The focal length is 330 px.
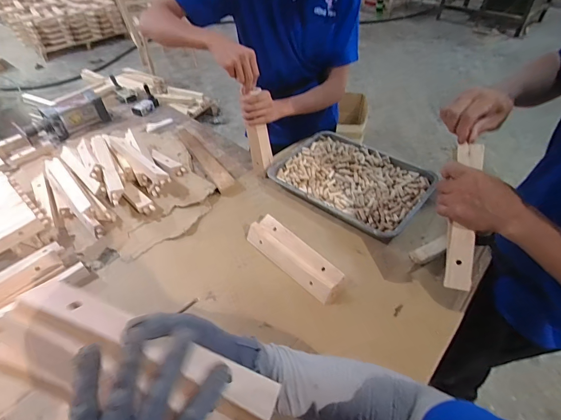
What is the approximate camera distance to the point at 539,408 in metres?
1.25

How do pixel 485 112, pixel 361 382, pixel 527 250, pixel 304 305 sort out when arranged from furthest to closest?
pixel 304 305, pixel 485 112, pixel 527 250, pixel 361 382

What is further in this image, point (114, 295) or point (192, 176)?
point (192, 176)

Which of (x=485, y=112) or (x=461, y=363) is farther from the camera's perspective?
(x=461, y=363)

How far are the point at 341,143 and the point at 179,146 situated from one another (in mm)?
525

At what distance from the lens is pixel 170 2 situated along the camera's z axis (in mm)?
806

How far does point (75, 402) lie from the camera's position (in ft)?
0.75

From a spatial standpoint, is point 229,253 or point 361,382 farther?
point 229,253

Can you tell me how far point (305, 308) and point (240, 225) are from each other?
26.7 centimetres

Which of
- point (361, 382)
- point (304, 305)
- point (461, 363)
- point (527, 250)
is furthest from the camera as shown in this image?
point (461, 363)

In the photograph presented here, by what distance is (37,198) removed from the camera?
2.917ft

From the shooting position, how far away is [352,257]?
2.485 feet

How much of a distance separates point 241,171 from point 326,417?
77.0cm

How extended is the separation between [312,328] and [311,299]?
0.203 ft

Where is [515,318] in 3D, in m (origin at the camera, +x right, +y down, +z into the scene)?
(0.473, 0.220, 0.668)

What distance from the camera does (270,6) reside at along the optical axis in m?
0.86

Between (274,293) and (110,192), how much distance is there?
48.7 cm

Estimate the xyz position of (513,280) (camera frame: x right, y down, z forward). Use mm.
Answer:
(470, 144, 668)

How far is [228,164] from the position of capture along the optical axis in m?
1.03

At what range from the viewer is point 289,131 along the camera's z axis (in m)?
1.08

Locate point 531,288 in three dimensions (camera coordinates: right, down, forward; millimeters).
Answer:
(486, 152, 641)

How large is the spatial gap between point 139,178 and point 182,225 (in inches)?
8.20

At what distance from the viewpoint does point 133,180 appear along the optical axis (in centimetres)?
90.5
